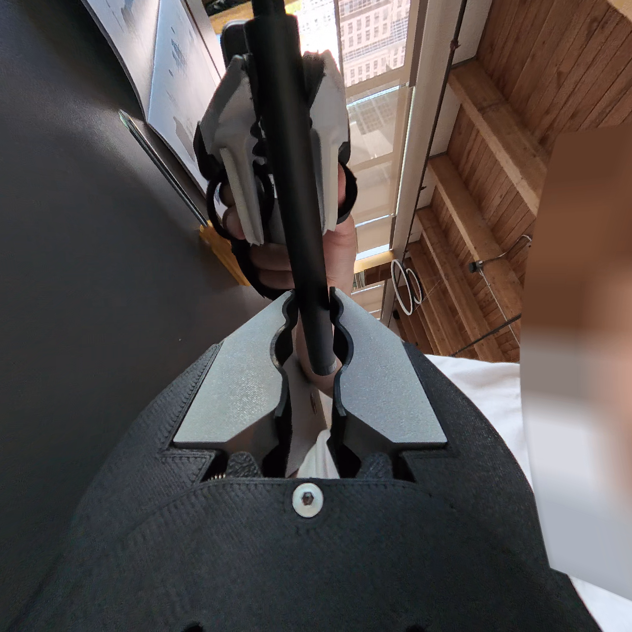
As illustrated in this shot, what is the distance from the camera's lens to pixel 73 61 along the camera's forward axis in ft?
0.398

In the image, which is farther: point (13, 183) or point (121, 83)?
point (121, 83)

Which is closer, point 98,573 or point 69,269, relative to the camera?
point 98,573

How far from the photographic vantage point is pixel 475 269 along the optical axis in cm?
359.6

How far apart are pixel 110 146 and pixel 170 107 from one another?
11.0 centimetres

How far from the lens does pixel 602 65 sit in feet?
6.252

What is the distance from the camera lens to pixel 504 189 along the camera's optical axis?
320.3 cm

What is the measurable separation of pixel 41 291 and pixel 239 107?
0.086 meters

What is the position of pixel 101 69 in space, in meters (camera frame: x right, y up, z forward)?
(-0.114, 0.131, 0.141)

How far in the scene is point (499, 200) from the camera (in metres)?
3.335

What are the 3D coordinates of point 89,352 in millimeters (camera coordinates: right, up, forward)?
(-77, -12, 90)

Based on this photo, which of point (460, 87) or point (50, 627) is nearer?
point (50, 627)

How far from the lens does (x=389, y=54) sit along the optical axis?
9.739 ft

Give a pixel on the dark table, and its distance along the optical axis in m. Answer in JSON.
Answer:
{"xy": [68, 239], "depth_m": 0.094}

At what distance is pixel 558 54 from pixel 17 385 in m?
3.651

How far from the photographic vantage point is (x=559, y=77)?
2.219 meters

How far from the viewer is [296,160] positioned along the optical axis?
3.81 inches

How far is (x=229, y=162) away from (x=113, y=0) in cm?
13.4
